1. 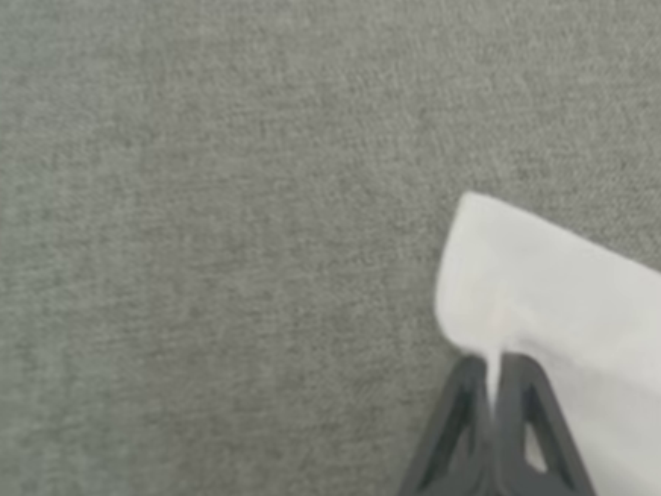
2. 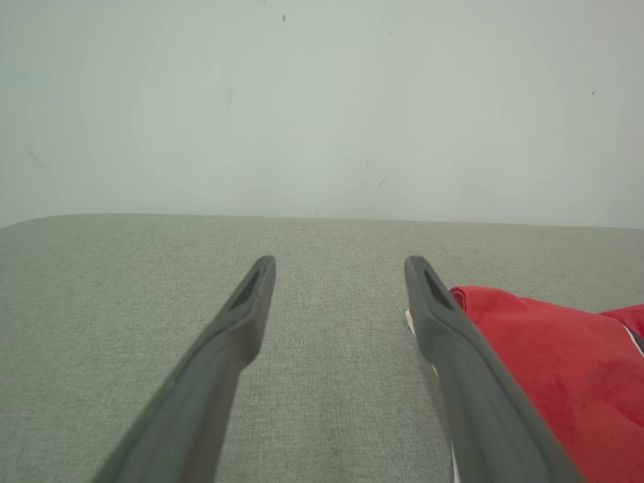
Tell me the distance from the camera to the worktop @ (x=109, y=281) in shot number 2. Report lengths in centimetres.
It's 29.5 cm away.
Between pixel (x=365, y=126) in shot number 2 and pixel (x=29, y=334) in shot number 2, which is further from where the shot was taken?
It's pixel (x=365, y=126) in shot number 2.
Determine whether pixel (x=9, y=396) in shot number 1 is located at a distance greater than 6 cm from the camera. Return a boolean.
true
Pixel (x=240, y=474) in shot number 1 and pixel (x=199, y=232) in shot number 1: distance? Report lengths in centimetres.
About 3.8 cm apart.
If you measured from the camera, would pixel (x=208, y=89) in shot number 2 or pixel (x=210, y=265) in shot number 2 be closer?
The nearer one is pixel (x=210, y=265) in shot number 2.
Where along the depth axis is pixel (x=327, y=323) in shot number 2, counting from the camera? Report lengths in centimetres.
The depth is 25.7 cm.
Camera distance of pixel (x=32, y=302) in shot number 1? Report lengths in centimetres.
The camera is 11.8 cm from pixel (x=32, y=302) in shot number 1.
